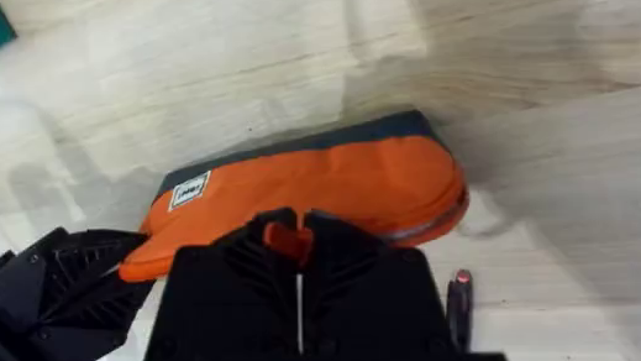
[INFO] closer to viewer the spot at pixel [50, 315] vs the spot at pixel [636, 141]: spot at pixel [636, 141]
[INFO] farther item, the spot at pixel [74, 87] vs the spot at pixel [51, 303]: spot at pixel [74, 87]
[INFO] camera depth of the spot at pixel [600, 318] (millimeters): 297
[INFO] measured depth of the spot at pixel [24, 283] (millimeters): 279
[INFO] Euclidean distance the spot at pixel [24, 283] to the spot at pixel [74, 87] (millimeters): 154
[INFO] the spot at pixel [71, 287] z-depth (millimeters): 290
